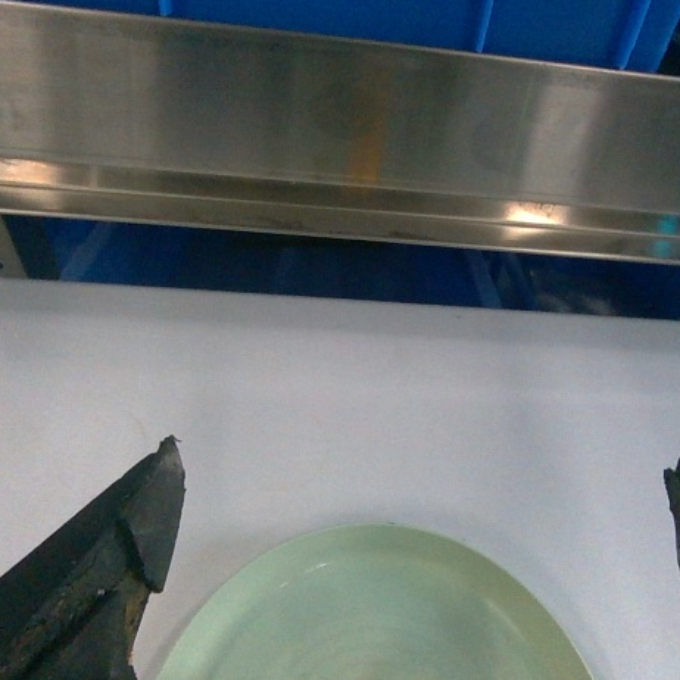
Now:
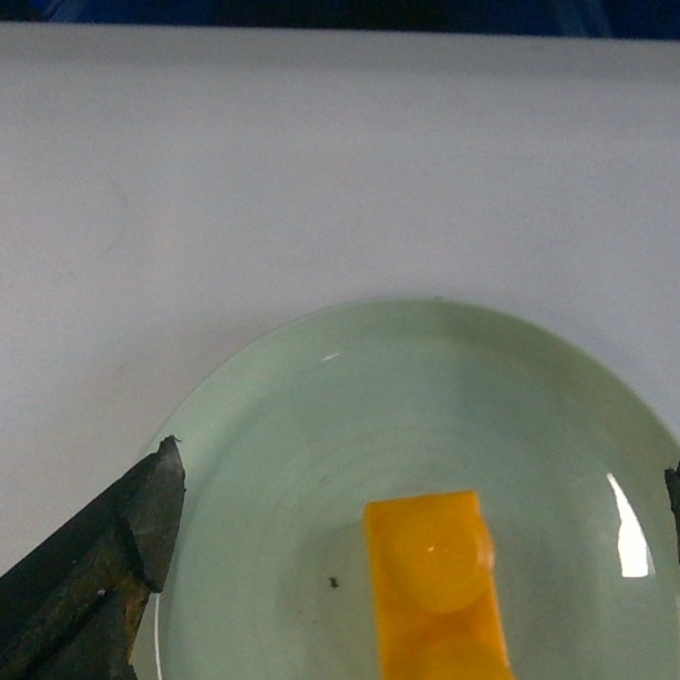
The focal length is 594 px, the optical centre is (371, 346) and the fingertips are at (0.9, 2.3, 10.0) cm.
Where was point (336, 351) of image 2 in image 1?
[313, 565]
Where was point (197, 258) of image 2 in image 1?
[202, 482]
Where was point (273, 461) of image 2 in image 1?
[265, 659]
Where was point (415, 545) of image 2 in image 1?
out of view
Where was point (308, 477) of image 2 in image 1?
[292, 673]
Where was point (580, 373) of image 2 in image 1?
[501, 586]
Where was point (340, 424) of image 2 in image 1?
[317, 627]
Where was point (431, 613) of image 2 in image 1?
out of view
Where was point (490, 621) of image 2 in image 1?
out of view
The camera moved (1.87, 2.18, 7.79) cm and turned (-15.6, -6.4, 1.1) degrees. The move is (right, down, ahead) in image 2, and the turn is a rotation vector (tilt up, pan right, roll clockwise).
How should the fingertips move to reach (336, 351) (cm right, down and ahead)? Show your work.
Match in image 1: (313, 565)
Lens distortion: small
Corrected for the turn = (313, 565) rotated by (15.6, 6.4, -1.1) degrees = (384, 394)
Shift in x = 384 - 336 = 48 px
Pixels from centre = 384 - 371 = 13 px
Depth = (focal length * move right - pixels from centre * move ahead) / shift = (594 * 1.87 - 13 * 7.79) / 48 = (1110.78 - 101.27) / 48 = 1009.51 / 48 = 21.0 cm
Right of the camera = (x - centre x) * depth / focal length = (336 - 371) * 21.0 / 594 = -1.2 cm
Down from the camera = (y - centre y) * depth / focal length = (351 - 346) * 21.0 / 594 = 0.2 cm
Offset = (right, down, depth) - fingertips = (-1.2, 0.2, 21.0) - (0.9, 2.3, 10.0) = (-2.1, -2.1, 11.0) cm
Between the fingers? no
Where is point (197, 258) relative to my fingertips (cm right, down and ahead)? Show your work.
Match in image 1: (202, 482)
Lens distortion: small
Corrected for the turn = (202, 482) rotated by (15.6, 6.4, -1.1) degrees = (276, 319)
Shift in x = 276 - 197 = 79 px
Pixels from centre = 276 - 371 = -95 px
Depth = (focal length * move right - pixels from centre * move ahead) / shift = (594 * 1.87 - (-95) * 7.79) / 79 = (1110.78 - (-740.05)) / 79 = 1850.83 / 79 = 23.4 cm
Right of the camera = (x - centre x) * depth / focal length = (197 - 371) * 23.4 / 594 = -6.9 cm
Down from the camera = (y - centre y) * depth / focal length = (258 - 346) * 23.4 / 594 = -3.5 cm
Offset = (right, down, depth) - fingertips = (-6.9, -3.5, 23.4) - (0.9, 2.3, 10.0) = (-7.8, -5.8, 13.4) cm
Between the fingers? no
